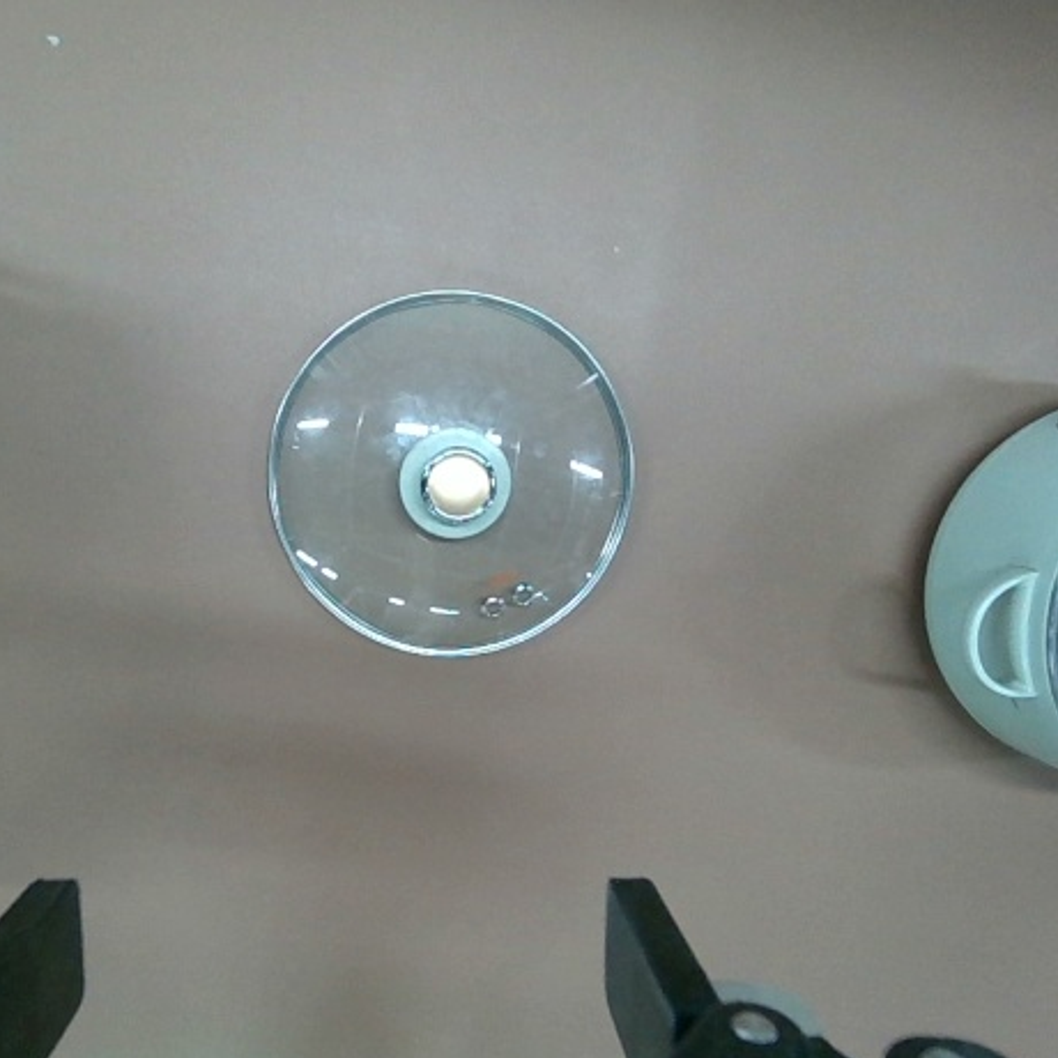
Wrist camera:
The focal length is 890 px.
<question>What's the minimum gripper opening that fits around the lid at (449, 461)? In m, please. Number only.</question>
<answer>0.239</answer>
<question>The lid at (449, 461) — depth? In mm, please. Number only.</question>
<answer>552</answer>
